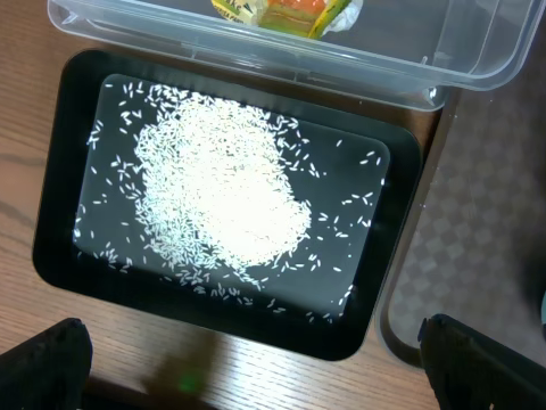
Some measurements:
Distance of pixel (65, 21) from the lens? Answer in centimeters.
29.1cm.
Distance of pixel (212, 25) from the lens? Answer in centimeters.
20.3cm.
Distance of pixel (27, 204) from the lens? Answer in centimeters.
31.6cm.
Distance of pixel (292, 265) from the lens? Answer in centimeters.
31.9cm.
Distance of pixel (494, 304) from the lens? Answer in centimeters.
32.4cm.
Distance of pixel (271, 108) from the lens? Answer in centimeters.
30.1cm.
